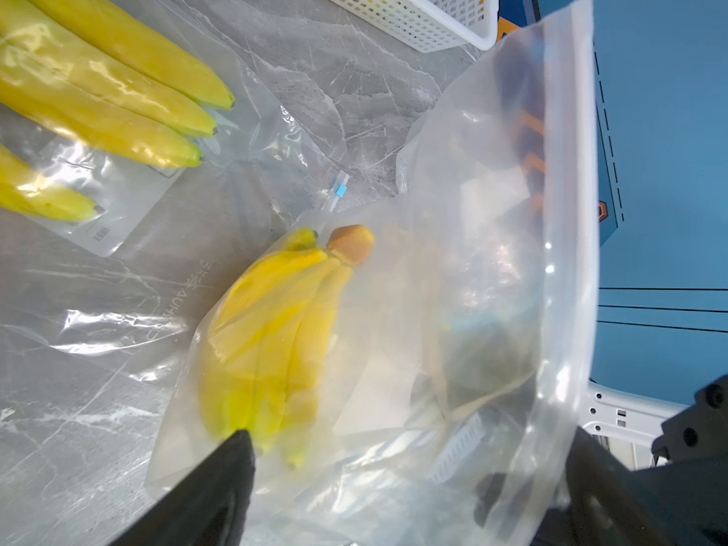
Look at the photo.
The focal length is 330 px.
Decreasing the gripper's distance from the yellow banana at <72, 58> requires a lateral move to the left.
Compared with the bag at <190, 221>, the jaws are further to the right in the image.
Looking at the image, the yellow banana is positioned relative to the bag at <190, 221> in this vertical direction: up.
